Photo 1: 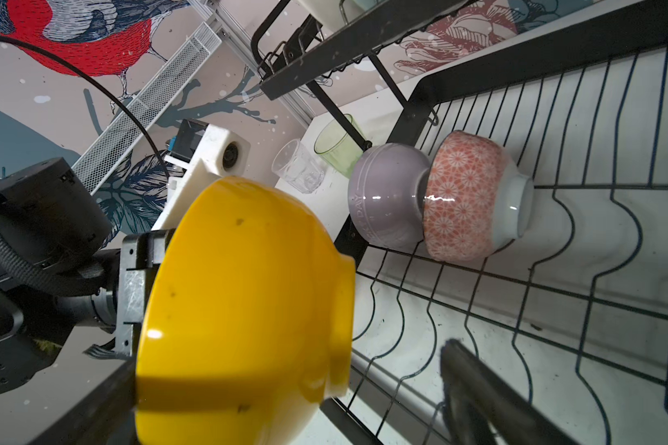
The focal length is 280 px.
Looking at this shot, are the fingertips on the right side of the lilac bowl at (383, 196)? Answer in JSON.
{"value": false}

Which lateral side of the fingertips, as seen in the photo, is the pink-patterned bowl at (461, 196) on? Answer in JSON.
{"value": "right"}

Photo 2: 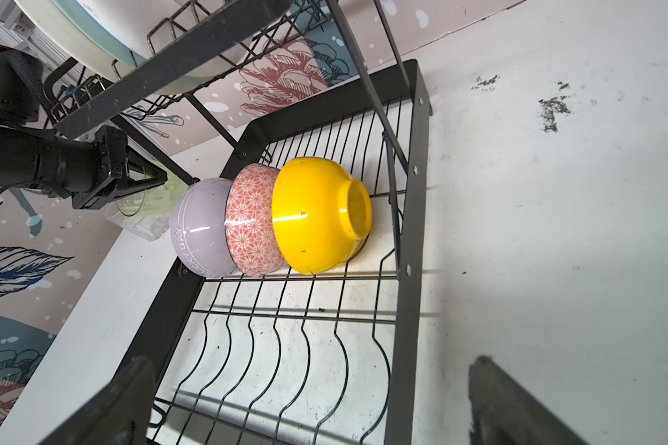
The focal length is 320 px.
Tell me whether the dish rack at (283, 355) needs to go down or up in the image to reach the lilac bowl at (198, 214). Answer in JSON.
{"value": "up"}

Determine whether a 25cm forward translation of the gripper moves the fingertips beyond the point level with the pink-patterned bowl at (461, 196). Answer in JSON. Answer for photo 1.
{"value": true}

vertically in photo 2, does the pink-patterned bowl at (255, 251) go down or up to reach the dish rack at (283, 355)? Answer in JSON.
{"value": "down"}

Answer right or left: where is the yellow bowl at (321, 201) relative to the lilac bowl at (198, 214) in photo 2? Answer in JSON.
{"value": "right"}

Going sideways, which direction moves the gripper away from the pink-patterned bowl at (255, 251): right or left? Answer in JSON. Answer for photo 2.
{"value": "right"}

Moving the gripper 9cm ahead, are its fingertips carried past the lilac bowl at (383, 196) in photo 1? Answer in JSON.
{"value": false}

